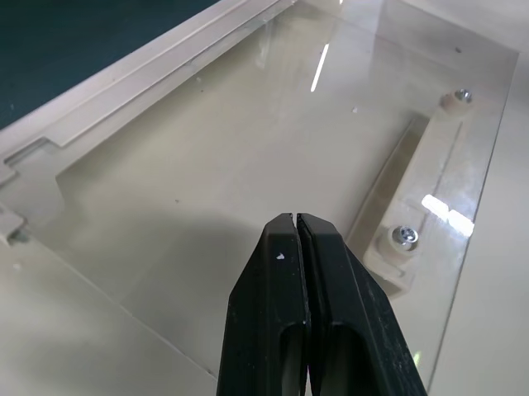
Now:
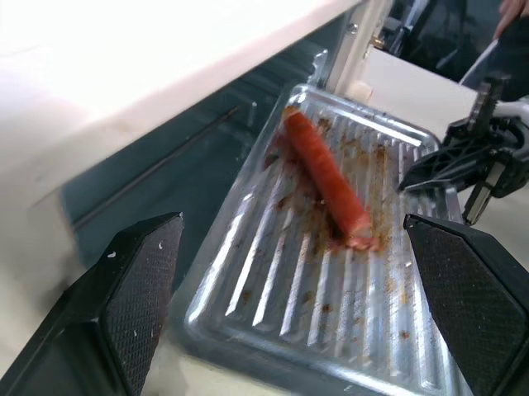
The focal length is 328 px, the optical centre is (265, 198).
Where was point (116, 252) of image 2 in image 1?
on the gripper
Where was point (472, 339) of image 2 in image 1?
on the gripper
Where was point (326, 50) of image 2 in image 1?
out of view
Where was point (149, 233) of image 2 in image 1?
on the gripper
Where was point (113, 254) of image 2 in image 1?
on the gripper
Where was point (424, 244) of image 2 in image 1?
on the gripper
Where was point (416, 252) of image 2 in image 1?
on the gripper
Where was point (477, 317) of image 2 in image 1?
on the gripper
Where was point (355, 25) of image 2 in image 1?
out of view
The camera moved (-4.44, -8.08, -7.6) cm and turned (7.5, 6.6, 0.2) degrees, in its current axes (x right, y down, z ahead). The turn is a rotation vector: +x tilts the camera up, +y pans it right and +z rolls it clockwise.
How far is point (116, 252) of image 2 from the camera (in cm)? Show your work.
Same point in image 1: it moves with the camera, so can't triangulate
Depth: about 7.1 cm
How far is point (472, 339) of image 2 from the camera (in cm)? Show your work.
Same point in image 1: it moves with the camera, so can't triangulate
Depth: about 6.8 cm
